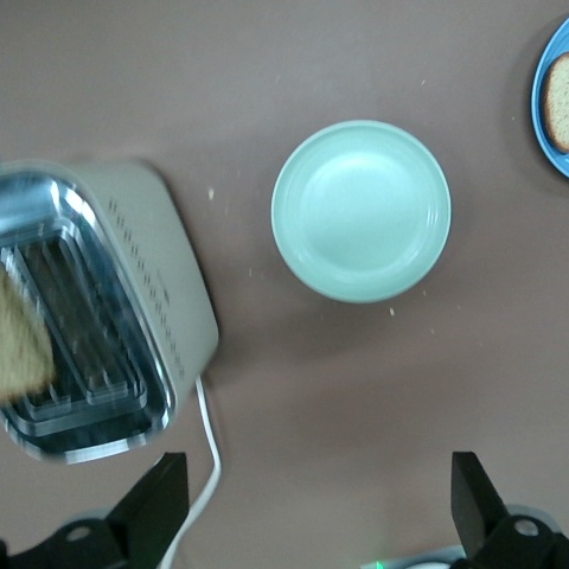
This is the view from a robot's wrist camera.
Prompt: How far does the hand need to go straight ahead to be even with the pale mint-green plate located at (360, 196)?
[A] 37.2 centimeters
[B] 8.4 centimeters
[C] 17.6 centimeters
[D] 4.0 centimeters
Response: A

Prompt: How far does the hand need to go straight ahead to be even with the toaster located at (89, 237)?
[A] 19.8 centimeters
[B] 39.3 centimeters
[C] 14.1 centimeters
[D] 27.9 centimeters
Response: A

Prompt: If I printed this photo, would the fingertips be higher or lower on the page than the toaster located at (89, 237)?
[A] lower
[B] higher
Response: A

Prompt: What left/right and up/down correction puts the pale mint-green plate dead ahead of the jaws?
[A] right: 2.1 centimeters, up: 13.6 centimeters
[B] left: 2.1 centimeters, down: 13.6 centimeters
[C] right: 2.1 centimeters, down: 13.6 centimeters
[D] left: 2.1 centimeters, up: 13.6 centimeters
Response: A

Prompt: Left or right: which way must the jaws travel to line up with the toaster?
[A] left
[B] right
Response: A

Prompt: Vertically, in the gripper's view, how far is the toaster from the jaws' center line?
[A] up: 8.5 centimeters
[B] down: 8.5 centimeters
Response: A

